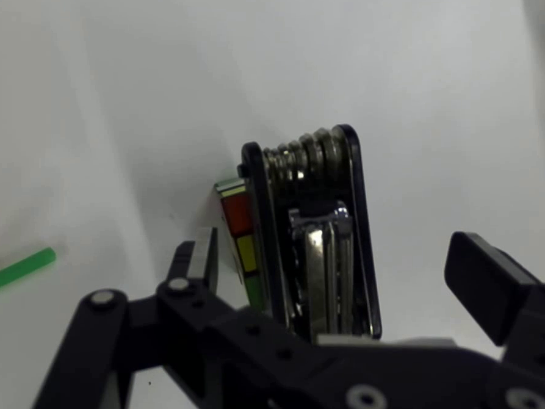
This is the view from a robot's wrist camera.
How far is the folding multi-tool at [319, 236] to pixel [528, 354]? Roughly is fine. 7 cm
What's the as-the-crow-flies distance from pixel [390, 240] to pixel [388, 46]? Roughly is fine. 11 cm
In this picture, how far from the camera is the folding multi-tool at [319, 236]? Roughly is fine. 14 cm
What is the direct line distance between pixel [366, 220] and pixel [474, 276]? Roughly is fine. 4 cm
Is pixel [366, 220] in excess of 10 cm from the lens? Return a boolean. true
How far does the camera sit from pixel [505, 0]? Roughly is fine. 24 cm
